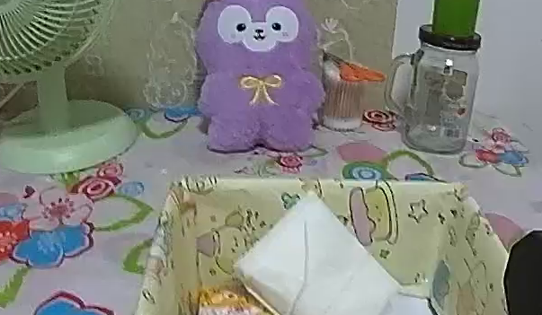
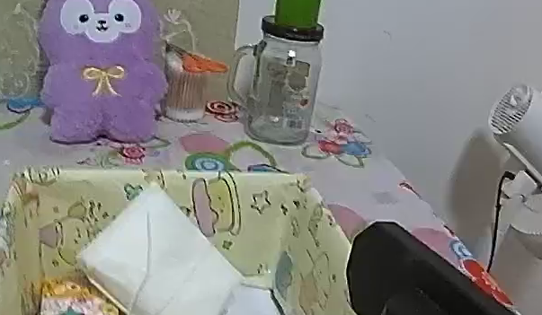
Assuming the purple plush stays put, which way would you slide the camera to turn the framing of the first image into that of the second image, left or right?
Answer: right
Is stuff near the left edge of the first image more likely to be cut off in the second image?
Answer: yes
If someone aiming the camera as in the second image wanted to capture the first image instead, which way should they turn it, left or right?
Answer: left
